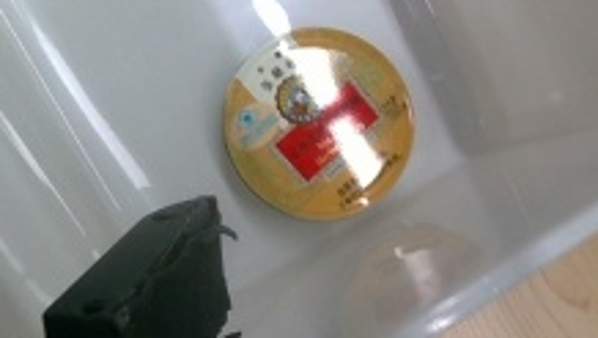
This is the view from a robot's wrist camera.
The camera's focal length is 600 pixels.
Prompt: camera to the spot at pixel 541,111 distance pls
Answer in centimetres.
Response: 22.1 centimeters

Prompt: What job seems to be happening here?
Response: The gripper seems to be picking up or placing a round tin in a clear plastic bin.

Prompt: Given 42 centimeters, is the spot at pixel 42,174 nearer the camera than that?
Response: yes

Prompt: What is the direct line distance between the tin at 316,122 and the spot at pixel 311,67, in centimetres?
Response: 2.0 centimeters

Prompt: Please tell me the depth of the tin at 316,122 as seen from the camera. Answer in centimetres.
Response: 22.1 centimeters

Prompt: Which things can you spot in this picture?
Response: A round gold tin, a clear plastic bin, a black gripper part and a wood-look surface.

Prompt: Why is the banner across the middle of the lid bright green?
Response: It's red, not green.

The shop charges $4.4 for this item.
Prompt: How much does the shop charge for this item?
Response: $4.4

